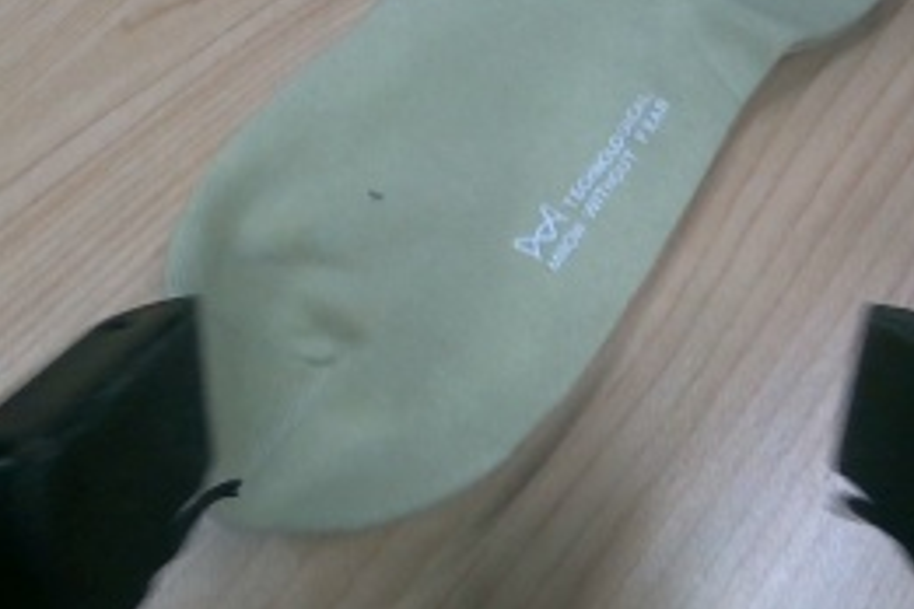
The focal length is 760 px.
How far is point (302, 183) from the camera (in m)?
0.148
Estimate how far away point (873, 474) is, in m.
0.089
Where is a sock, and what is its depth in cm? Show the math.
Location: (435, 208)
Endpoints: (341, 42), (640, 279)
Size in pixels = √((640 - 341)² + (279 - 42)²) = 382 px
Physical size ≈ 8.1 cm
Distance from the camera = focal length × physical size / size in pixels = 760 × 8.1 / 382 = 16.1 cm
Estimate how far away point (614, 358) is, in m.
0.147
